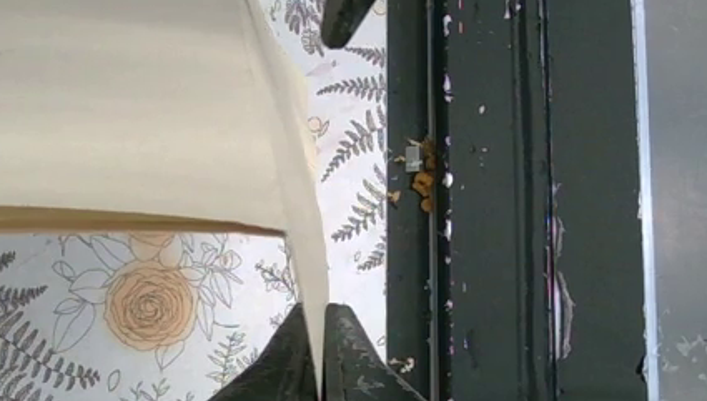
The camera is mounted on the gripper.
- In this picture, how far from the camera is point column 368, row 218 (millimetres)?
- 356 mm
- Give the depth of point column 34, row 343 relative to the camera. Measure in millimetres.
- 299 mm
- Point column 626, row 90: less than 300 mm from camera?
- No
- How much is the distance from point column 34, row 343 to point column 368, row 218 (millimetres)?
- 163 mm
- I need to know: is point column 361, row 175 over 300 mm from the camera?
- Yes
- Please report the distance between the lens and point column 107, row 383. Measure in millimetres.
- 306 mm
